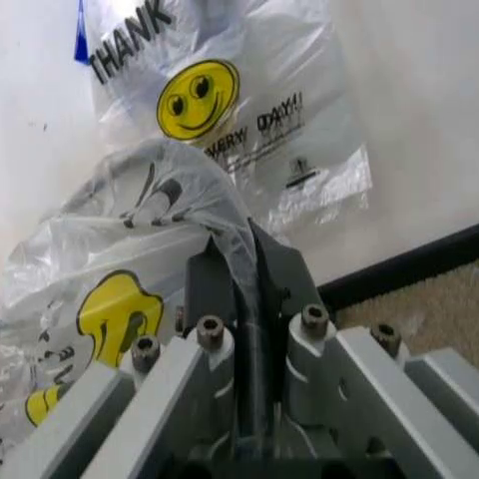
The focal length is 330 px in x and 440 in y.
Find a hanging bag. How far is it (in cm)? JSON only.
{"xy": [224, 111], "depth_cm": 38.4}
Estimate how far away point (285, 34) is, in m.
0.344
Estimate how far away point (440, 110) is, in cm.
40.5
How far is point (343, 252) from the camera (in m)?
0.522
